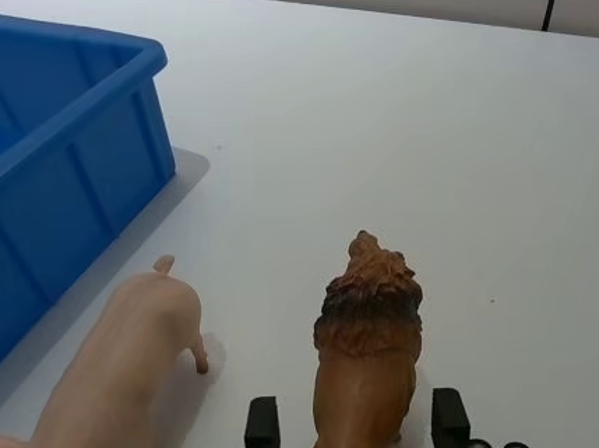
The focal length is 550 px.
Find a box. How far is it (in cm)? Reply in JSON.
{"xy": [23, 230], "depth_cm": 21.5}
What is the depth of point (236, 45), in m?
0.418
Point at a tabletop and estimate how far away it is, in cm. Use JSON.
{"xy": [594, 189], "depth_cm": 28.9}
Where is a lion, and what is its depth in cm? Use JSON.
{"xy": [369, 371], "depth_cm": 16.0}
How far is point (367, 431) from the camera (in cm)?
15.5
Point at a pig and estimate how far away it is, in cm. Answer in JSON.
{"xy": [120, 377], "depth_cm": 16.9}
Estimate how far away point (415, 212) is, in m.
0.282
